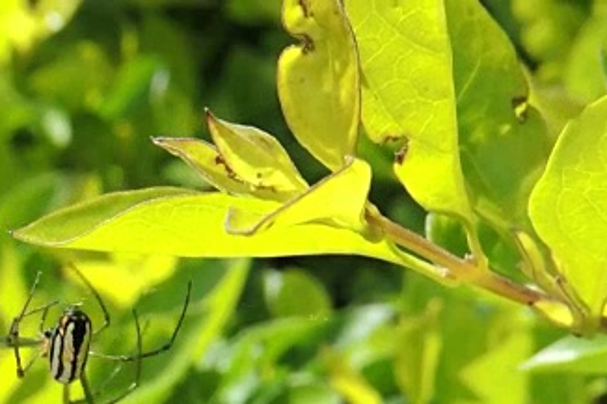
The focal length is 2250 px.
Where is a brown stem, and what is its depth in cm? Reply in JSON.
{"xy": [537, 296], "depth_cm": 22.6}
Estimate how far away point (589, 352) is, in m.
0.247
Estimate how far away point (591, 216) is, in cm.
21.7
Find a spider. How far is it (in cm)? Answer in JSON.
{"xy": [49, 339], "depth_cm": 27.5}
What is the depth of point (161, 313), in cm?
30.9
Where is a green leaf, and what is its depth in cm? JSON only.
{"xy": [188, 229], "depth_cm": 21.4}
